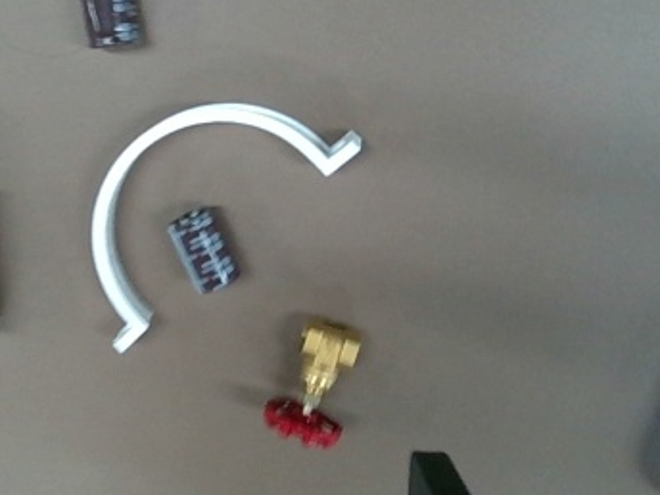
Compared with pixel (403,492), is pixel (369,41) farther from the camera? (yes/no)
no
Please tell me the depth of pixel (607,29) as seen from the camera. [mm]
442 mm
What distance is pixel (618,313) from the camera at? [mm]
499 mm
What's the camera's distance to pixel (91,319)? [mm]
482 mm
Please estimate how far pixel (403,492) lies from pixel (81,338). [mm]
246 mm
Give the 3D distance separating pixel (369,41) and pixel (91,319). [mm]
252 mm
How far apart, point to point, are pixel (618,313) and pixel (607,29)? [mm]
178 mm
